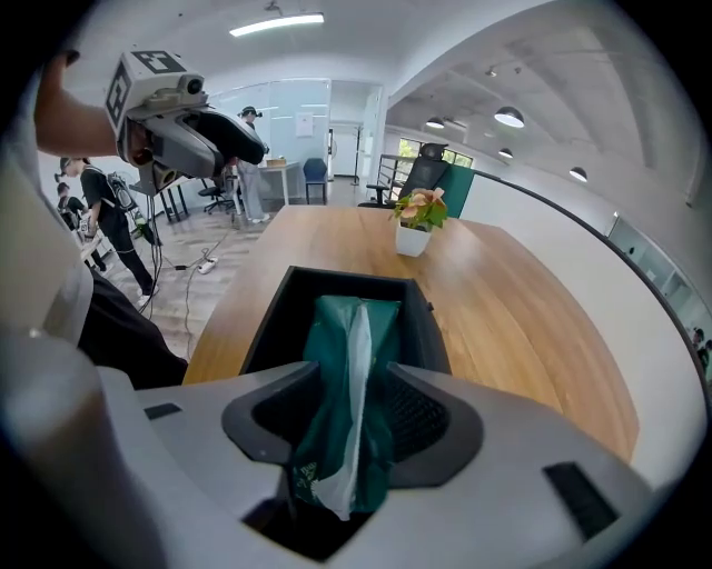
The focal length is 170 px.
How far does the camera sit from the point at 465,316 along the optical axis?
0.254m

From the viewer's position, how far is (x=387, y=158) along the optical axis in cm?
273.1

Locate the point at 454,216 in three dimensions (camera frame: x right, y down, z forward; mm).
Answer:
(721, -470, 1080)

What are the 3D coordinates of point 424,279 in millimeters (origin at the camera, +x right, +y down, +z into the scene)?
(135, -2, 316)

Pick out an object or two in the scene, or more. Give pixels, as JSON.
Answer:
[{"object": "green tissue pack", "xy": [349, 378]}]

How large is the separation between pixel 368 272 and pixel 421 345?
21.0 cm

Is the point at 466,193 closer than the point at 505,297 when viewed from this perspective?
No

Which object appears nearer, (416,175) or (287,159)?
(416,175)

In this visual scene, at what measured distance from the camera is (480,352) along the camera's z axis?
0.667ft

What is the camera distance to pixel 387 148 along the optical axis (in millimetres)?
4410

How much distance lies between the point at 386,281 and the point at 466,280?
0.269 metres

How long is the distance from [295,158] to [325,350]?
12.390ft

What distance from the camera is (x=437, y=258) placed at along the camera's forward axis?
37.9cm

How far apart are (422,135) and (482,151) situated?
2184 mm

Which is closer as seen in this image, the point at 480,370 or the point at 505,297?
the point at 480,370

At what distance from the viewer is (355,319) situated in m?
0.131

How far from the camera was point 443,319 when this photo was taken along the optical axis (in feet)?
0.809

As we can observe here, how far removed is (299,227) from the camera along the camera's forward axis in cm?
43.5
